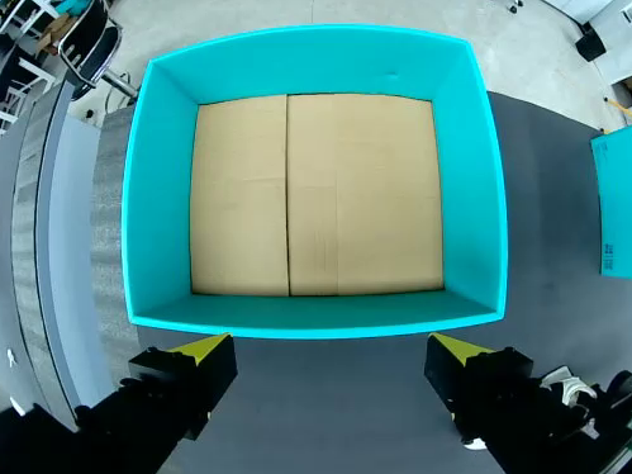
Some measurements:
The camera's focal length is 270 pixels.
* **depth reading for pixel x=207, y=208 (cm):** 35.2
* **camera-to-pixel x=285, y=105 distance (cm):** 34.5
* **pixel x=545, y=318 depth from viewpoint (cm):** 32.6
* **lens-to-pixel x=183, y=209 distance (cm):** 33.6
